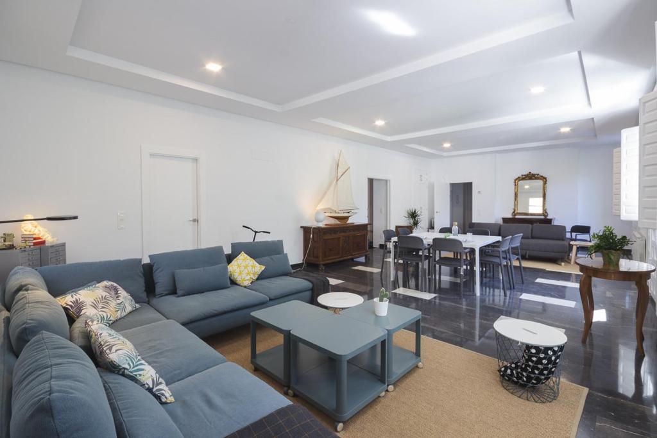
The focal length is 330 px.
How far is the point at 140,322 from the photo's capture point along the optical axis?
2.55 m

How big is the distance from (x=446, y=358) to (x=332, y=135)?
5293 mm

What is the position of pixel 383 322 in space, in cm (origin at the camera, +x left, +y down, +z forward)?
(-41, 78, 249)

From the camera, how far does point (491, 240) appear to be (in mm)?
5246

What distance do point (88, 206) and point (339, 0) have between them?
11.9ft

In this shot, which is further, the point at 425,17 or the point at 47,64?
the point at 47,64

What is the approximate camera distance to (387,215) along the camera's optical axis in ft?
30.0

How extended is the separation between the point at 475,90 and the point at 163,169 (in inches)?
177

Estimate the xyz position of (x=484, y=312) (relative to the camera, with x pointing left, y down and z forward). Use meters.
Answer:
(-1.86, 1.12, 3.96)

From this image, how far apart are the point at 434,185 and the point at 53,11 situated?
9957 millimetres

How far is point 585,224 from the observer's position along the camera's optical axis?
8742 mm

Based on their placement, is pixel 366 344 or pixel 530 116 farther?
pixel 530 116

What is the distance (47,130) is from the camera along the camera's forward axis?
3666 millimetres

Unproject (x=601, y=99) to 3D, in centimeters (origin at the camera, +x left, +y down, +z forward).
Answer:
(-382, -168, 463)

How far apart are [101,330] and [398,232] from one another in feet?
22.5

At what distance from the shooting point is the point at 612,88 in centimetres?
421

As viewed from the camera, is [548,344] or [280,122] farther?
[280,122]

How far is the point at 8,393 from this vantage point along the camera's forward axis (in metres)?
1.04

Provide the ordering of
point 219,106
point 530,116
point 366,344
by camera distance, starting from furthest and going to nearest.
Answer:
point 530,116
point 219,106
point 366,344

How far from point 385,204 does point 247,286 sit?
619cm

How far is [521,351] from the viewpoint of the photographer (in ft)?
9.59

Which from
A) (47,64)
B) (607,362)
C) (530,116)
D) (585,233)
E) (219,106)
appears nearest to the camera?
(607,362)

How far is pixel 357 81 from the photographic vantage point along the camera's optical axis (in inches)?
166
